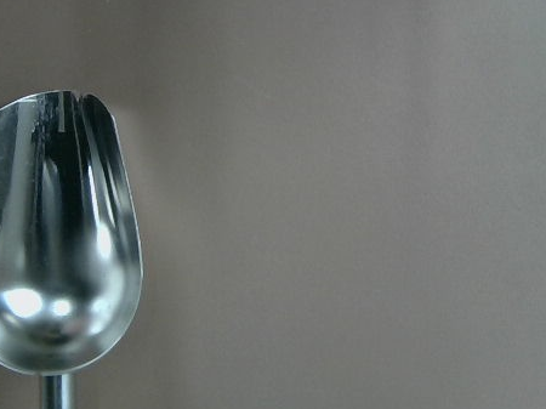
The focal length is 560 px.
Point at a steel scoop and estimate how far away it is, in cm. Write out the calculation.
Location: (47, 248)
Edge pixels: (41, 373), (66, 91)
Span in pixels = √((66 - 41)² + (373 - 91)²) = 283 px
Real span ≈ 14.8 cm
Distance = focal length · real span / span in pixels = 560 · 14.8 / 283 = 29.3 cm
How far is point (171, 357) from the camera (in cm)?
33.7
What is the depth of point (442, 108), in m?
0.323
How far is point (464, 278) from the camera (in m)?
0.333
